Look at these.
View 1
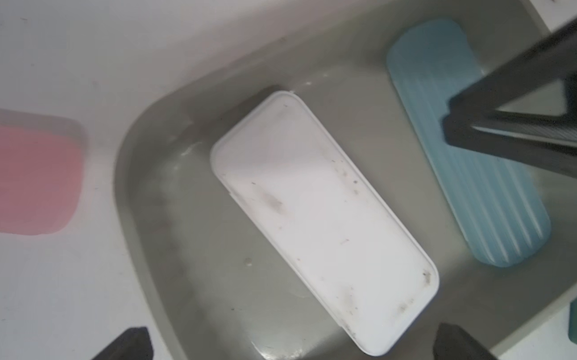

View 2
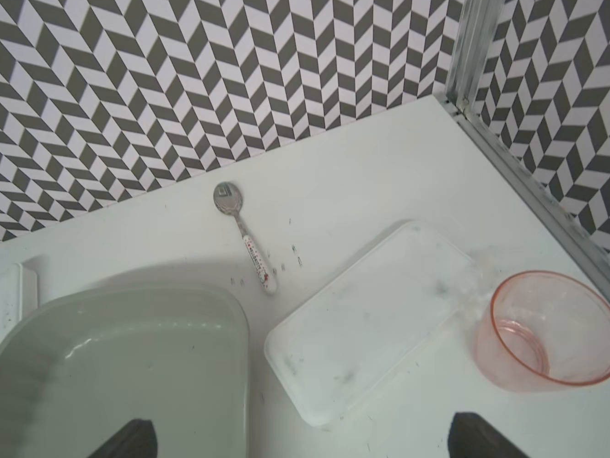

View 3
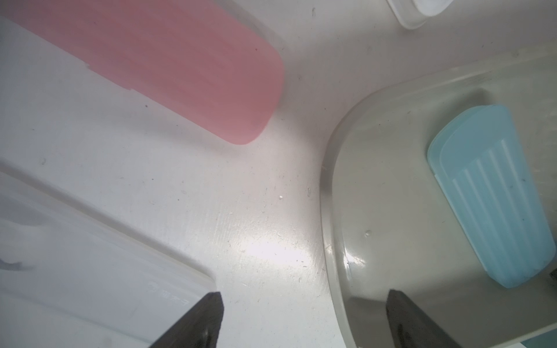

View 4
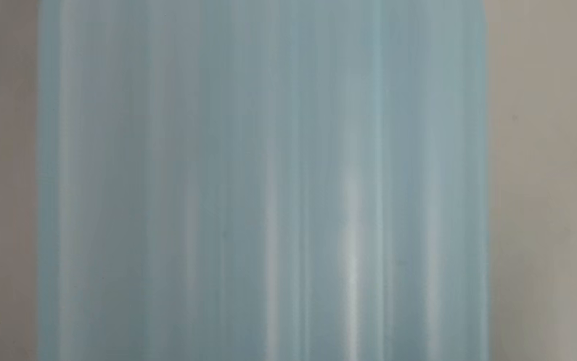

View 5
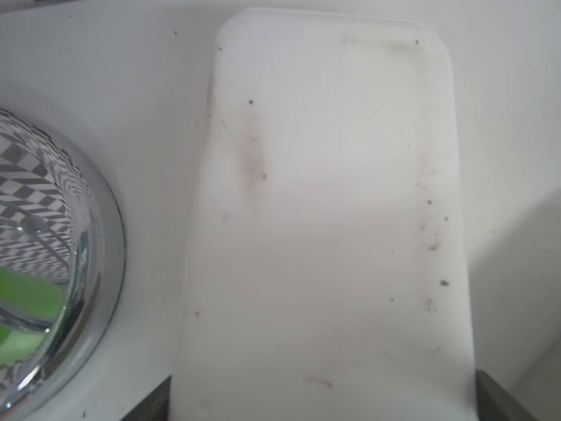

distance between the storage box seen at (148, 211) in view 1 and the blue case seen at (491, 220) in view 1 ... 29cm.
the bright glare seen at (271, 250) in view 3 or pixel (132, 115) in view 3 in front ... Pixel (132, 115) in view 3.
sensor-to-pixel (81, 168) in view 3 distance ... 16cm.
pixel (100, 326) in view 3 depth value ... 20cm.
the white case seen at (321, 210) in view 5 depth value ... 9cm.
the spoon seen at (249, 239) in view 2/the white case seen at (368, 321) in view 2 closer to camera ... The white case.
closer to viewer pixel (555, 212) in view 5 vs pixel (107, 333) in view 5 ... Pixel (107, 333) in view 5.
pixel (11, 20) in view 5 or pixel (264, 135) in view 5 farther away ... Pixel (11, 20) in view 5.
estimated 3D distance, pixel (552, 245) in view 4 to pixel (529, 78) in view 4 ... 3cm.
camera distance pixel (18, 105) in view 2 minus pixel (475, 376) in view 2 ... 8cm.
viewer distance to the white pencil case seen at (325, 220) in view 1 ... 26cm.
